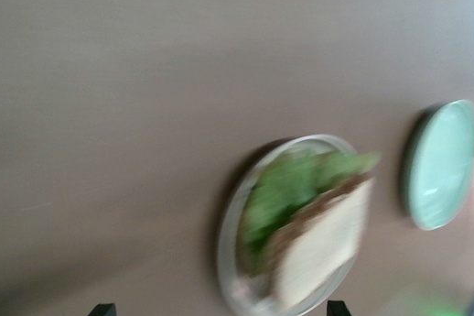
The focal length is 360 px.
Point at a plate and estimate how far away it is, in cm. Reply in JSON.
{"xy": [443, 148], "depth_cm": 55.6}
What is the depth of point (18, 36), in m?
0.208
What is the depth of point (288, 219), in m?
0.334
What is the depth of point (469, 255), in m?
0.746
